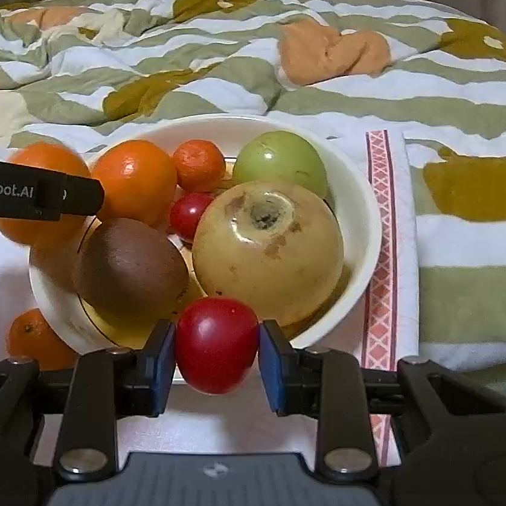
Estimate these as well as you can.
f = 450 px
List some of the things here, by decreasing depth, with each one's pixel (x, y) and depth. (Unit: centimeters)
- orange fruit: [200, 165]; 28.8 cm
- orange fruit: [137, 178]; 26.4 cm
- white bowl: [352, 200]; 25.7 cm
- green apple: [279, 155]; 25.1 cm
- orange fruit: [29, 334]; 21.8 cm

